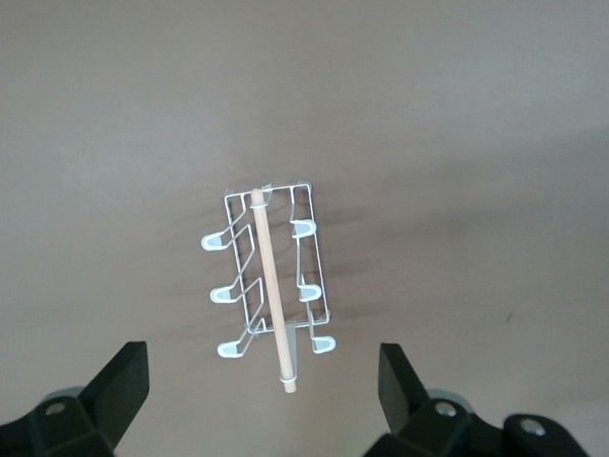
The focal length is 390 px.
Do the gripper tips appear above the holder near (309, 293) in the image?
No.
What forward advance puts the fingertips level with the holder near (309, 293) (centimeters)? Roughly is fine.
Something like 30 cm.
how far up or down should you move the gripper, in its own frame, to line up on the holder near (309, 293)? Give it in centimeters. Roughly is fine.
The gripper should go 5 cm down.
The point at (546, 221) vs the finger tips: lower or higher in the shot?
The point at (546, 221) is higher in the shot.
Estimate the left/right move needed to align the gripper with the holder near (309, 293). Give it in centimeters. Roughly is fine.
Just about 4 cm to the right.
